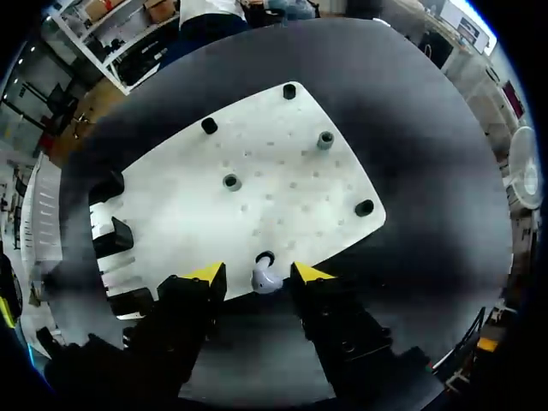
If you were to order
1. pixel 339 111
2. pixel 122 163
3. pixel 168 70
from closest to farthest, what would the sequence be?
pixel 339 111 < pixel 122 163 < pixel 168 70

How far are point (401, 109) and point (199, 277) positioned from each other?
0.812ft

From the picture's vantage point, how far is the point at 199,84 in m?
0.18

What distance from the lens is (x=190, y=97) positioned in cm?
17.6

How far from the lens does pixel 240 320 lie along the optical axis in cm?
12.1

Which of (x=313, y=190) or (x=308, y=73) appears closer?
(x=313, y=190)

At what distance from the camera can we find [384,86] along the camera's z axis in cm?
15.3

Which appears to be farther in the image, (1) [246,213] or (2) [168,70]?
(2) [168,70]

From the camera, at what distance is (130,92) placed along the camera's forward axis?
20.8 centimetres

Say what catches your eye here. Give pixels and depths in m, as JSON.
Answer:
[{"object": "flat white rectangular board", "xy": [282, 154], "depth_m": 0.140}]

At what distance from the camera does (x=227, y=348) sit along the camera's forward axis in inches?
4.57

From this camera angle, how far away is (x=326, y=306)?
6.6cm

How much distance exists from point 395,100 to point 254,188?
0.20 metres

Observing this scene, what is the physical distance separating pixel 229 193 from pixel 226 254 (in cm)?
4.7

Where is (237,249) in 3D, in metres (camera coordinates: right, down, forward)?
(-0.019, 0.037, 0.128)

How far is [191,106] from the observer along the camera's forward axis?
0.564 feet

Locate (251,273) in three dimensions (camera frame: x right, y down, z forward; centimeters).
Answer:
(-0.9, 5.4, 12.4)

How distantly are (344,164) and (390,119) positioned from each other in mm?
91
